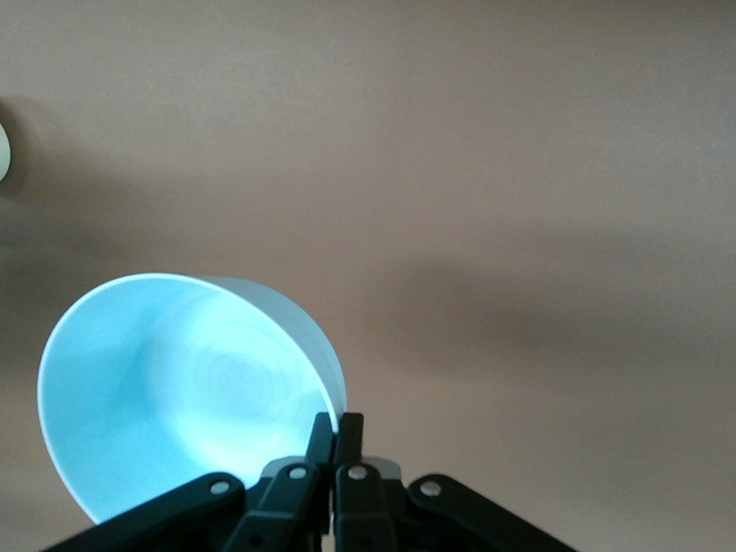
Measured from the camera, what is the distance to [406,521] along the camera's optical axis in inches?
4.22

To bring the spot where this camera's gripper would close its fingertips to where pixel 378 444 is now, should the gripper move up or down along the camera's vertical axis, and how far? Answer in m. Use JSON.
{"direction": "down", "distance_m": 0.137}

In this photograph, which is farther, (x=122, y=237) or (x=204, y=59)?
(x=122, y=237)

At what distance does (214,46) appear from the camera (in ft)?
1.396

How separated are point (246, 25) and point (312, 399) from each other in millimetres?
379

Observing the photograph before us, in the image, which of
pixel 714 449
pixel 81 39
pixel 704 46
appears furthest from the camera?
pixel 714 449

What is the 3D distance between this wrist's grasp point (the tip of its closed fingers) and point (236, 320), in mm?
69

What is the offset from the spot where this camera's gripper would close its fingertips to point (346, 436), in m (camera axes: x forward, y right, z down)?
(-0.025, 0.003, -0.010)

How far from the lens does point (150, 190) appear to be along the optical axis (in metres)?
0.474

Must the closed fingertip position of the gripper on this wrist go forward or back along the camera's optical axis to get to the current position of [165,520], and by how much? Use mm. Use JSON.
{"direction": "back", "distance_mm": 67}

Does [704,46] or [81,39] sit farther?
[81,39]

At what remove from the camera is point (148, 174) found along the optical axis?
468mm

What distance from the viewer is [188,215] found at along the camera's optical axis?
476 millimetres

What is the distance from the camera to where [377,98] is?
42.1 centimetres

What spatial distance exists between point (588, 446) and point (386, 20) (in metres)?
0.488

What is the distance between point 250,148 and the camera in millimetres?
448

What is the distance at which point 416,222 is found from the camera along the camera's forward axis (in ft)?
1.469

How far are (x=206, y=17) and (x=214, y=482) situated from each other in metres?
0.446

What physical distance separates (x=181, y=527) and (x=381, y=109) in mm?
394

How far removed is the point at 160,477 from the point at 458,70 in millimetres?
390

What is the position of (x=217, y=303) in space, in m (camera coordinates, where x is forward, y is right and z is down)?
(0.190, -0.065, 0.011)

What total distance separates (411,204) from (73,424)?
341 millimetres

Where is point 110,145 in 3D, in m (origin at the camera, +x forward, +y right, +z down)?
(0.465, -0.274, -0.140)

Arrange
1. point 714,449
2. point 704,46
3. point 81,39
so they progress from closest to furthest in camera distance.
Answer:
point 704,46 < point 81,39 < point 714,449

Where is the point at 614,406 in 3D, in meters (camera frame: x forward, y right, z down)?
(0.475, 0.262, 0.139)

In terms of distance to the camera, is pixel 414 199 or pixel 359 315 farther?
pixel 359 315

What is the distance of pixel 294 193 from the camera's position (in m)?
0.455
